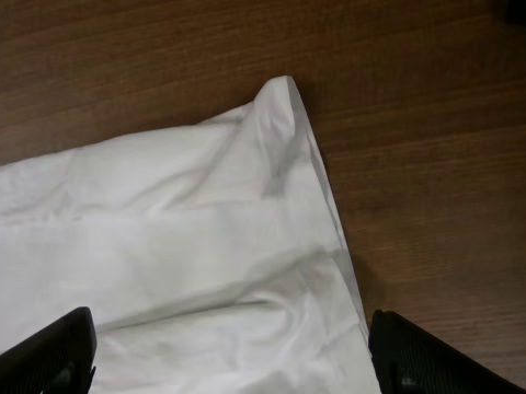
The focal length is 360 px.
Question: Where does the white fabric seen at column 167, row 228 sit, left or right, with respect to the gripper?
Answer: left

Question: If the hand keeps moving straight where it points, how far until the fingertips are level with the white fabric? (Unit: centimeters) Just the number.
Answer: 15

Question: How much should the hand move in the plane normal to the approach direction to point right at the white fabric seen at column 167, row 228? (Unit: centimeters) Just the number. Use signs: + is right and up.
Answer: [-5, -6]

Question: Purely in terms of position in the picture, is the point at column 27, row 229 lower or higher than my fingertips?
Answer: higher

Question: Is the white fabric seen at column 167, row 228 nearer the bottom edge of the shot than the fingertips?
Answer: no

